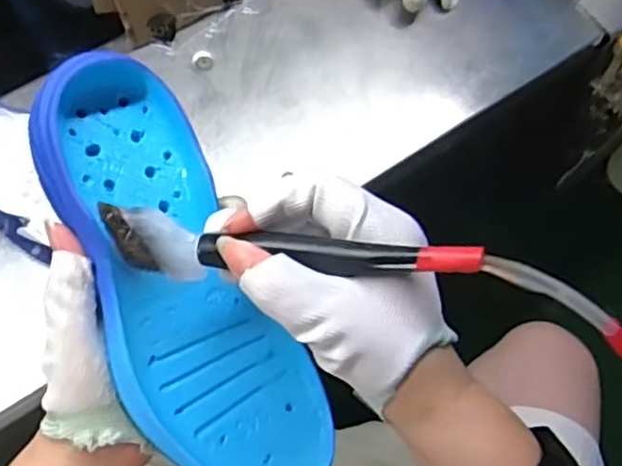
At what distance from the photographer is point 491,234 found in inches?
31.63

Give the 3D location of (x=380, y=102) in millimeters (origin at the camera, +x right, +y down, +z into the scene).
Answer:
(58, -112, 583)

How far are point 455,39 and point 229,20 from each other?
0.671 feet

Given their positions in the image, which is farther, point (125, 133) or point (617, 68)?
point (617, 68)

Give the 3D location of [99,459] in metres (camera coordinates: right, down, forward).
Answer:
(-0.102, 0.109, 0.316)

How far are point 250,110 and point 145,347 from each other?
29.9cm

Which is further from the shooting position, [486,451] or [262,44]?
[262,44]

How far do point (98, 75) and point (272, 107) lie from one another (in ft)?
0.884

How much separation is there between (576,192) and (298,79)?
1.092m

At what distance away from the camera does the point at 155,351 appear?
0.324 m

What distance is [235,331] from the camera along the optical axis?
1.141 ft

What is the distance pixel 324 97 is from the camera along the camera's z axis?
1.909 feet

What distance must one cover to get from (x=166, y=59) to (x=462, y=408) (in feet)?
1.379

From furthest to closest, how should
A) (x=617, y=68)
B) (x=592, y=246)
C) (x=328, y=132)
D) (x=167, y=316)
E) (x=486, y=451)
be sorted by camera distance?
(x=592, y=246)
(x=617, y=68)
(x=328, y=132)
(x=167, y=316)
(x=486, y=451)

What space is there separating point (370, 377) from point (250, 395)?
0.296 feet

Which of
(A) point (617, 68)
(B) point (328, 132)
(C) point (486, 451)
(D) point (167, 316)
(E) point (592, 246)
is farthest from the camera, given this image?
(E) point (592, 246)

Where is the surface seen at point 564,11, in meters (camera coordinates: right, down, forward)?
(0.232, -0.204, 0.636)

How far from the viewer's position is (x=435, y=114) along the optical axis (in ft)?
1.907

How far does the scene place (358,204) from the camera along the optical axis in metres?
0.284

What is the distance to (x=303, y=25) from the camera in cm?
60.9

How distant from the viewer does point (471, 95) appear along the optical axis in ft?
1.933

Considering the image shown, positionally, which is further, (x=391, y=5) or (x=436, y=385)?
(x=391, y=5)

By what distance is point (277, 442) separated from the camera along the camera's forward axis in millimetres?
335
